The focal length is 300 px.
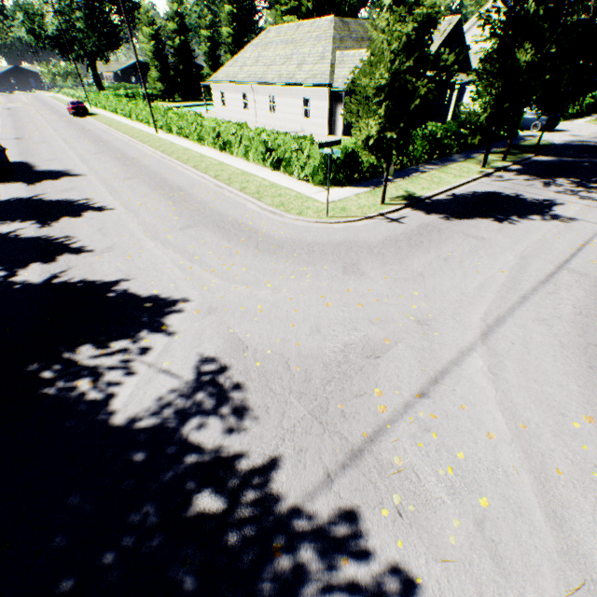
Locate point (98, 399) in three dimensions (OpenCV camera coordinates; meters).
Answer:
(-3.39, 1.72, 5.06)

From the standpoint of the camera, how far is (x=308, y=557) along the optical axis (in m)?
3.39

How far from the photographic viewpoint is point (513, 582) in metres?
3.19

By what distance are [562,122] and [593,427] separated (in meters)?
35.4

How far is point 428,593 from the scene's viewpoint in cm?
314

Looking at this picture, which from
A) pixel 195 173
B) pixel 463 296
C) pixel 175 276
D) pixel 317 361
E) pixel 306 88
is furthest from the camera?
pixel 306 88

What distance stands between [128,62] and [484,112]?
322 feet

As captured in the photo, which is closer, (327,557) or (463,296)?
(327,557)

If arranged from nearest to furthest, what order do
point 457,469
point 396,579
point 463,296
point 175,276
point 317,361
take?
point 396,579 < point 457,469 < point 317,361 < point 463,296 < point 175,276

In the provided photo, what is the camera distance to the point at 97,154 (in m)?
20.4

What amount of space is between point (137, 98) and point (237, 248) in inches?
2419

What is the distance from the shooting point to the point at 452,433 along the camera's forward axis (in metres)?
4.50

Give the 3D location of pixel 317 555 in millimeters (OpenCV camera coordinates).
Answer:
(218, 2926, 3398)

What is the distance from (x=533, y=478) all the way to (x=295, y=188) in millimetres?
12487

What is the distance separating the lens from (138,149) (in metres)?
21.5

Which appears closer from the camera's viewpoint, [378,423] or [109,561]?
[109,561]

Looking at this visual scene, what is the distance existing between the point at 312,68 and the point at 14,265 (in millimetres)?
24902

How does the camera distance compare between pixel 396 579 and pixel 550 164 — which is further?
pixel 550 164

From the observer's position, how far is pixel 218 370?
217 inches

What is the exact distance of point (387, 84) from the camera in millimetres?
8938

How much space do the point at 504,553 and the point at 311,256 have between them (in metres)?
7.10

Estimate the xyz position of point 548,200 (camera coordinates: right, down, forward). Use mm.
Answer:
(10142, -4000, 12133)

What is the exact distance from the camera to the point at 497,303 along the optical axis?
691 centimetres
